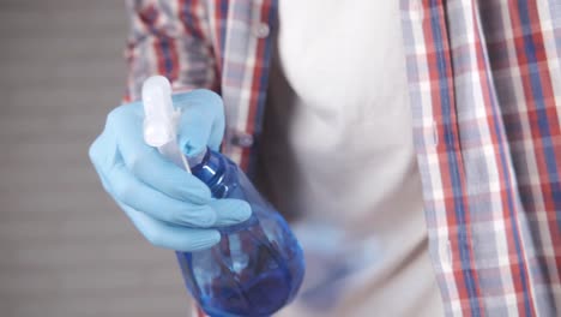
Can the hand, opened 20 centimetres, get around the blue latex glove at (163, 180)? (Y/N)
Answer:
Y
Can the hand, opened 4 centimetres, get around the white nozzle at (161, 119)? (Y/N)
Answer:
Y
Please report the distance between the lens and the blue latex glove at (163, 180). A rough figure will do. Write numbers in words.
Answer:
Sixty-nine centimetres
